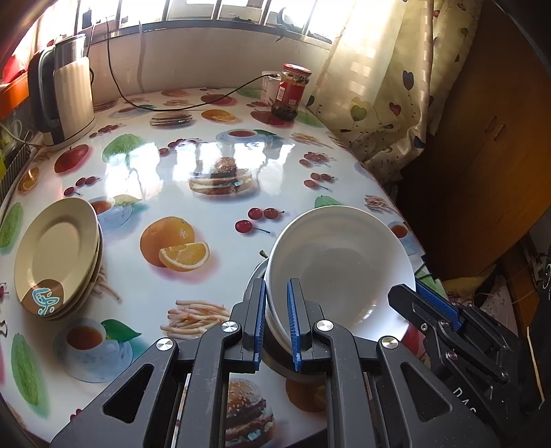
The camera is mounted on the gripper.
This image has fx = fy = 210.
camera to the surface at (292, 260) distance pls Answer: Around 0.145 meters.
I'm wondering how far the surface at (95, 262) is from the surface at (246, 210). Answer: Around 0.190 meters.
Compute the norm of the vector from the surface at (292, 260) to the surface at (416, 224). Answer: Around 1.022 meters.
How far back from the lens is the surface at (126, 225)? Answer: Around 0.208 meters.
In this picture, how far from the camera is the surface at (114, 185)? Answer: Around 0.234 meters.
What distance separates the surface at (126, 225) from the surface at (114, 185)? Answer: Around 0.081 meters.
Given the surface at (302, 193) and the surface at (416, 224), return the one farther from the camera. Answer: The surface at (416, 224).
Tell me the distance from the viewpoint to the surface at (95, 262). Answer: Around 0.151 meters.
